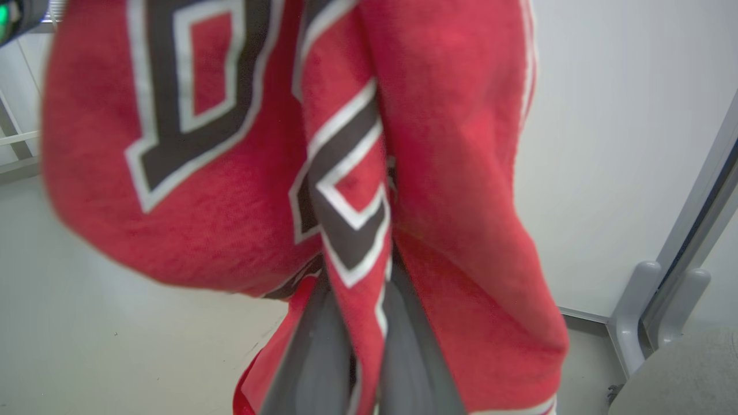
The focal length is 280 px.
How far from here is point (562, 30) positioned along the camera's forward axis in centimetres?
42.0

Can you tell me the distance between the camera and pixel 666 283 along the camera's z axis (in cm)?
52.2

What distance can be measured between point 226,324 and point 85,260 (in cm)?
73.5

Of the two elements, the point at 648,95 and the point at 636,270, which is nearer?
the point at 648,95

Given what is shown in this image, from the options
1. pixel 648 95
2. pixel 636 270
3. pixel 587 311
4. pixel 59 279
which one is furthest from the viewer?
pixel 59 279

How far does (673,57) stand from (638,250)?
0.34m

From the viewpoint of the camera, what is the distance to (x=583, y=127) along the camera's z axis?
46.6 centimetres

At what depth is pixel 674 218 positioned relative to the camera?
465 millimetres

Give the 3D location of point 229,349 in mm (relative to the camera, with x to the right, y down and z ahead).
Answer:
(-325, 336, 654)

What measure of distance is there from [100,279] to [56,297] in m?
0.12

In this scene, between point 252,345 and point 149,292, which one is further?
point 149,292

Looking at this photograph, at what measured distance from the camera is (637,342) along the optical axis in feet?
1.79

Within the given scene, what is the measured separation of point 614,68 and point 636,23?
0.06m

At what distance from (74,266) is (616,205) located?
1586mm

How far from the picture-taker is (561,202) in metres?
0.53

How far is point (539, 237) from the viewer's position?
576 mm

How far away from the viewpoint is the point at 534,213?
0.56m

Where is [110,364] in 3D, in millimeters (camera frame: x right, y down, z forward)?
(-601, 371, 627)

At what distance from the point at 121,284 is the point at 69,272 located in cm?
26.8

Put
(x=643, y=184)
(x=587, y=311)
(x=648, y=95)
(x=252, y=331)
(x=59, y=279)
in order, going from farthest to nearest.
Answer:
1. (x=59, y=279)
2. (x=252, y=331)
3. (x=587, y=311)
4. (x=643, y=184)
5. (x=648, y=95)

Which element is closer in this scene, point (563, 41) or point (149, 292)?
point (563, 41)

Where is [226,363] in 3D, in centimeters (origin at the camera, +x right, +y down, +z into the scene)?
(-31.4, 35.4, 62.1)

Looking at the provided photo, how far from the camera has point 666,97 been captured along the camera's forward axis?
403 millimetres
